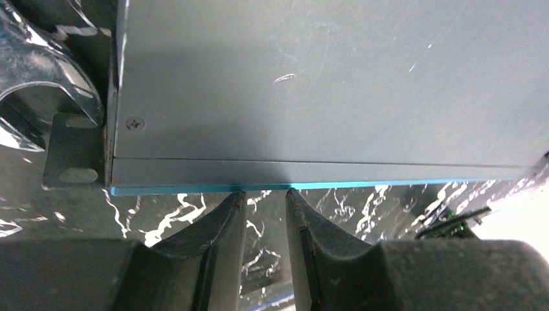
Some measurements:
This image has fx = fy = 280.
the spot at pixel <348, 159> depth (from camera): 149 mm
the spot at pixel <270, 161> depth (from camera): 127 mm
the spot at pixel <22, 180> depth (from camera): 133 mm
